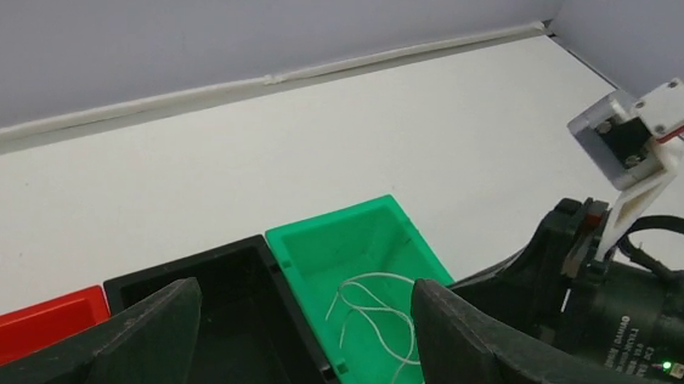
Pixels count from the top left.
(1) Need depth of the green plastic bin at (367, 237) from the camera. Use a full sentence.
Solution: Seen from the camera, the green plastic bin at (367, 237) lies at a depth of 43.4 cm.
